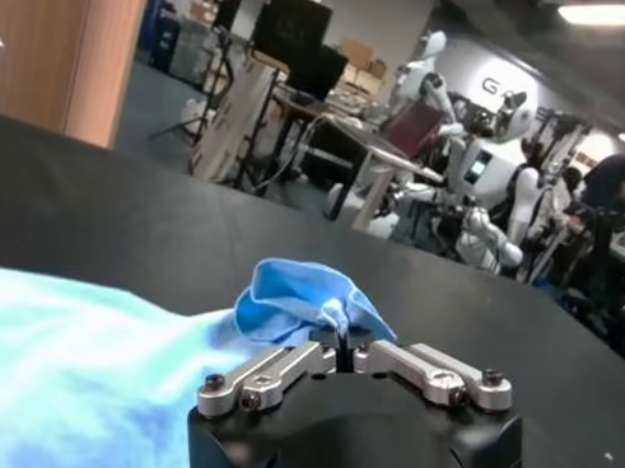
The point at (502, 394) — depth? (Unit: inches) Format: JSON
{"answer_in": 6.0}
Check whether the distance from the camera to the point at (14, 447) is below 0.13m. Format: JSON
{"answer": false}
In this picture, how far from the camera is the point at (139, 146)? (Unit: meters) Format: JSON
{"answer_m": 2.927}
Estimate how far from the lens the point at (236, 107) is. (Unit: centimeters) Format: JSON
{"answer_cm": 255.6}
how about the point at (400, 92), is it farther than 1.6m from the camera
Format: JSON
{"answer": true}
